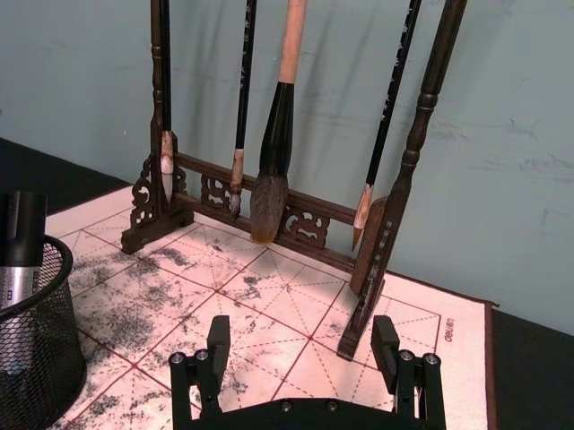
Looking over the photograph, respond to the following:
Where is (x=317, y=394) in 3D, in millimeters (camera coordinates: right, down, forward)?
(24, 132, 259)

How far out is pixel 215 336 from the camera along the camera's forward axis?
5.80 inches

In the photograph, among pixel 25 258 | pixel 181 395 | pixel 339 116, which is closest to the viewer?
pixel 181 395

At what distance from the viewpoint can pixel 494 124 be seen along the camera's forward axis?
33.4 cm

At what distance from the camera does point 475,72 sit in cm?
32.5

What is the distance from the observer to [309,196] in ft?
1.05

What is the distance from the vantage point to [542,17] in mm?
294

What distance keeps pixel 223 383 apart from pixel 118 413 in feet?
0.23

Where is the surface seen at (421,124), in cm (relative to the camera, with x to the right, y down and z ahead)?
(9.5, -6.4, 24.6)

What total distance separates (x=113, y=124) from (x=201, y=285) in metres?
0.34

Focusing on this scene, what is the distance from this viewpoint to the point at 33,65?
0.56m

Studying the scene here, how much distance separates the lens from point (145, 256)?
0.39m

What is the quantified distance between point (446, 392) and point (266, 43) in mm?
384

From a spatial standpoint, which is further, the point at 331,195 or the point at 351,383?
the point at 331,195

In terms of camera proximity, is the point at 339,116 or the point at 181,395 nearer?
the point at 181,395

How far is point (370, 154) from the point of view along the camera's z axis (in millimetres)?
393

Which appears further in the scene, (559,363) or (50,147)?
(50,147)

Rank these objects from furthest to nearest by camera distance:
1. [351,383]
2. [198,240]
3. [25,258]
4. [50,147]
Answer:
[50,147] → [198,240] → [351,383] → [25,258]

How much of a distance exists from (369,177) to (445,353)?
17.2 centimetres

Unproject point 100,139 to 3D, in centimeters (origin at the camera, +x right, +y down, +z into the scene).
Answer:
(-29.7, -12.2, 56.4)

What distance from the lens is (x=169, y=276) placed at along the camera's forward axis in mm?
359

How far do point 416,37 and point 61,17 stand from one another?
496 millimetres

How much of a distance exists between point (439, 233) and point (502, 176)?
86 mm
